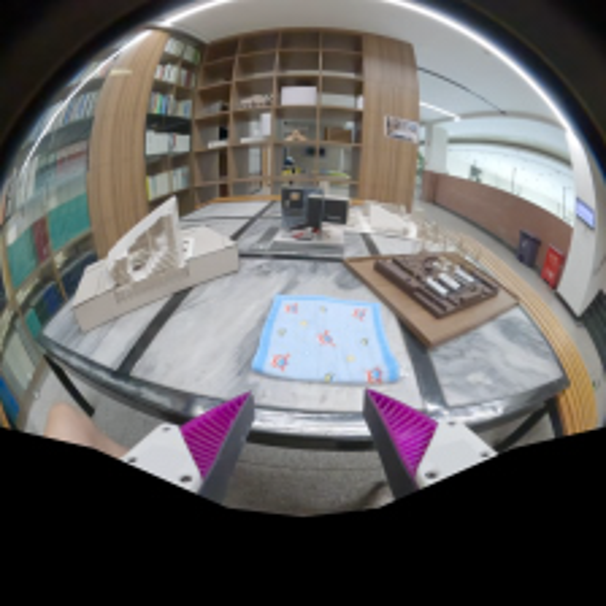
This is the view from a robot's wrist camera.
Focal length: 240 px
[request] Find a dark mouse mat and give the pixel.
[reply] I don't see the dark mouse mat anywhere in the frame.
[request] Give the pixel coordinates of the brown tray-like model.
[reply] (442, 288)
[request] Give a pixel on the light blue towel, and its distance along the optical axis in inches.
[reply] (331, 339), 18 in
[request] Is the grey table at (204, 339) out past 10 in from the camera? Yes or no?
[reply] Yes.
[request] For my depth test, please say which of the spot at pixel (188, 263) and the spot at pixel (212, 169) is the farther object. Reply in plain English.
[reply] Of the two, the spot at pixel (188, 263) and the spot at pixel (212, 169), the farther is the spot at pixel (212, 169).
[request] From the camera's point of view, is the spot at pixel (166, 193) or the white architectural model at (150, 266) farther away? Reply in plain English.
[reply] In this photo, of the white architectural model at (150, 266) and the spot at pixel (166, 193), the more distant one is the spot at pixel (166, 193).
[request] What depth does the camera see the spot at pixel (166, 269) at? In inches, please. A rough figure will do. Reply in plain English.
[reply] Along the camera's viewing axis, the spot at pixel (166, 269) is 22 in out.
